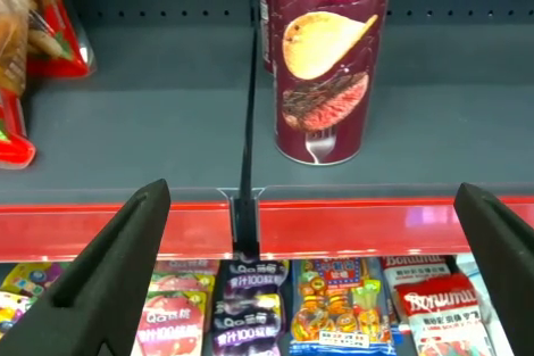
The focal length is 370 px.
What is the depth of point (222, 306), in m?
0.62
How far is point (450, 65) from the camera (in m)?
0.38
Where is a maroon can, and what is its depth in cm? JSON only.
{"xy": [326, 30], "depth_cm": 20.0}
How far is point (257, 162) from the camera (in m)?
0.27
